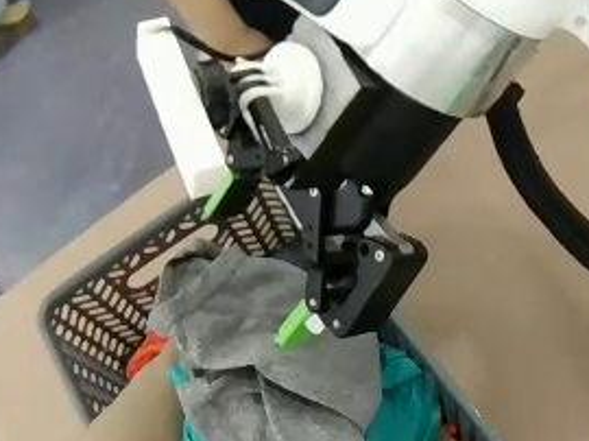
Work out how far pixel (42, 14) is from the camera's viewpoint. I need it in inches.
88.2in

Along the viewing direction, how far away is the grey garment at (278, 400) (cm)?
44.9cm

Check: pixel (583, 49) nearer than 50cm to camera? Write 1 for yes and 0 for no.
0

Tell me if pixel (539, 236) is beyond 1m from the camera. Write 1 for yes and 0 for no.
0

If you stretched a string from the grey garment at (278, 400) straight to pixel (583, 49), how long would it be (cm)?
47.8cm

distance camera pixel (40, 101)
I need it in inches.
81.7in

